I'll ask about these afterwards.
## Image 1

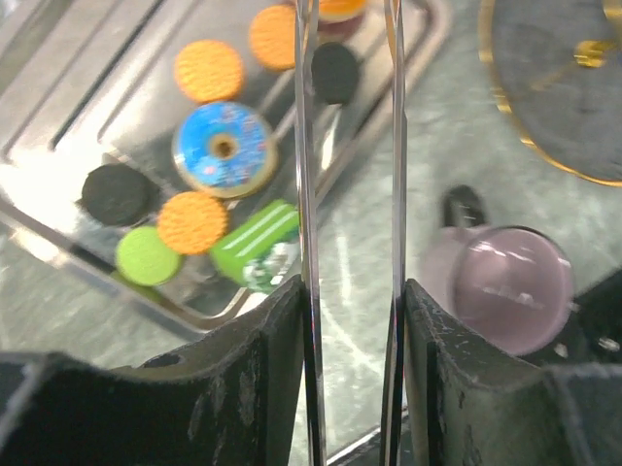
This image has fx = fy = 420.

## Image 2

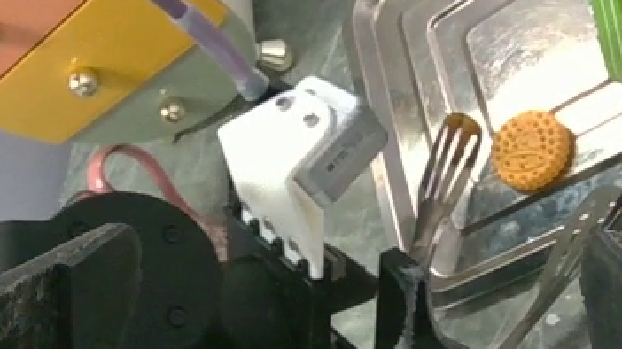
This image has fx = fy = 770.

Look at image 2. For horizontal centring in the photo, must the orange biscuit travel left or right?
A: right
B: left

B: left

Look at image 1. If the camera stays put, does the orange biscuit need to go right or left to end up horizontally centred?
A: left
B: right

B: right

